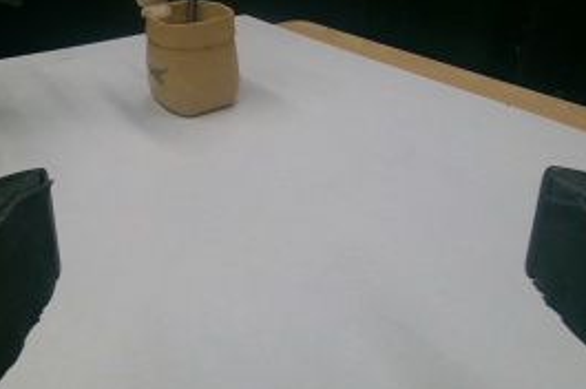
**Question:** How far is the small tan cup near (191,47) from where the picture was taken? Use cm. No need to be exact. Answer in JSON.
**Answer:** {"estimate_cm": 37}

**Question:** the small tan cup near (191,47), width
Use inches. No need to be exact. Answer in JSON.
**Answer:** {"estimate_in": 3}

